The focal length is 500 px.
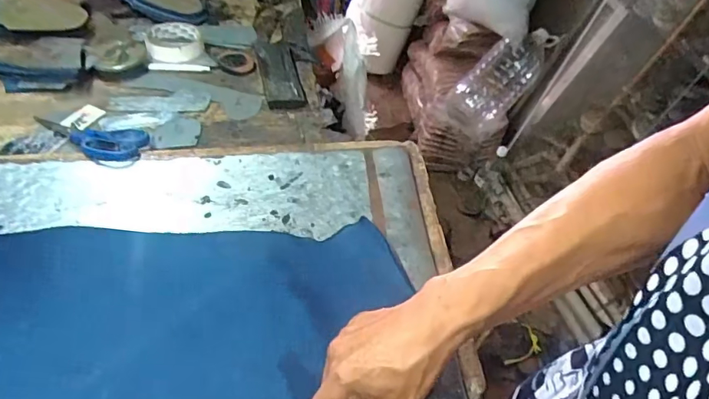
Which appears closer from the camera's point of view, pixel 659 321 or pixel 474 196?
pixel 659 321

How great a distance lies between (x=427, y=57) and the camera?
6.737 ft

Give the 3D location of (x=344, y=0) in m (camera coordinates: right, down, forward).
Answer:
(-0.051, -0.990, 2.471)

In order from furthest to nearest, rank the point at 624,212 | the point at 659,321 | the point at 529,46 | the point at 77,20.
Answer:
the point at 529,46
the point at 77,20
the point at 624,212
the point at 659,321

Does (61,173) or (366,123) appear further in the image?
(366,123)

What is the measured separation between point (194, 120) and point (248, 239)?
0.783 feet

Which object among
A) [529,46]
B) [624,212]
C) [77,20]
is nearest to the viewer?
[624,212]

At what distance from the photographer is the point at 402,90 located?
2201mm

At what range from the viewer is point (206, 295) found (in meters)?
0.46

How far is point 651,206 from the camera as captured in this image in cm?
34.4

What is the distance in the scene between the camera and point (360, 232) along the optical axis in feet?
1.62

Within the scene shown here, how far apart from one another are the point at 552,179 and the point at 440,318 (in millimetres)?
1584

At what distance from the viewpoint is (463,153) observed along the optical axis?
5.907 ft

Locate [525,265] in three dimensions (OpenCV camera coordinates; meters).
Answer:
(0.121, 0.047, 0.351)

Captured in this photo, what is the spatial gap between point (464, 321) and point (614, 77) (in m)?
1.74

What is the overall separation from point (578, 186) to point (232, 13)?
735 millimetres

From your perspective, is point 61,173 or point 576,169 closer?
point 61,173

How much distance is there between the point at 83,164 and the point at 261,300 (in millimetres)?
272

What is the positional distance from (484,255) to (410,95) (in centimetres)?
184.6

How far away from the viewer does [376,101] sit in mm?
2171

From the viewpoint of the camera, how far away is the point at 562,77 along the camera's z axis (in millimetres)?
1682

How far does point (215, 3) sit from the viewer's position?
2.986ft

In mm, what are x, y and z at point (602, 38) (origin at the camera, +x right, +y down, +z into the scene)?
(790, -511, 1582)
